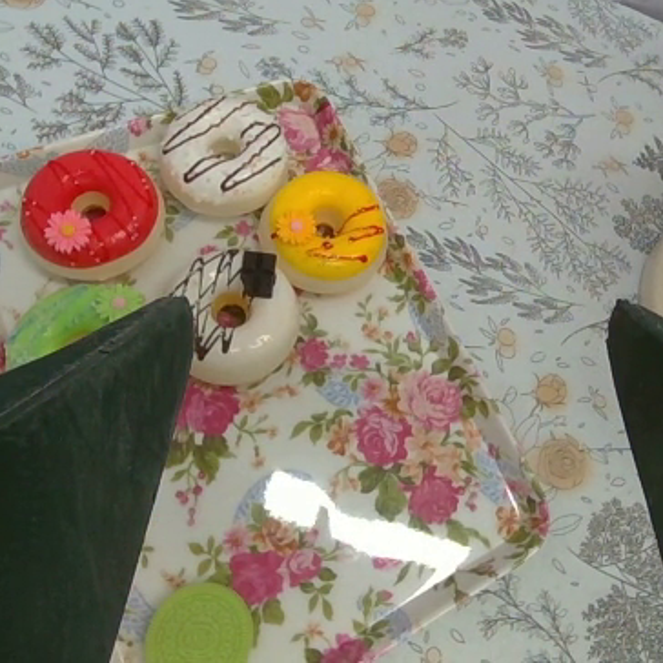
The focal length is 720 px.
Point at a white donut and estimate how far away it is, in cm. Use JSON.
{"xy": [226, 152], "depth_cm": 38.1}
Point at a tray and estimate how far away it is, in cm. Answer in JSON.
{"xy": [356, 489], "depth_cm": 35.0}
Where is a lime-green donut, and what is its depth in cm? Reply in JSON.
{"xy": [81, 308], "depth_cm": 32.5}
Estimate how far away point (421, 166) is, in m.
0.44
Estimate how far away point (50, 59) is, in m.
0.41
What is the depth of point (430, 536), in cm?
34.9
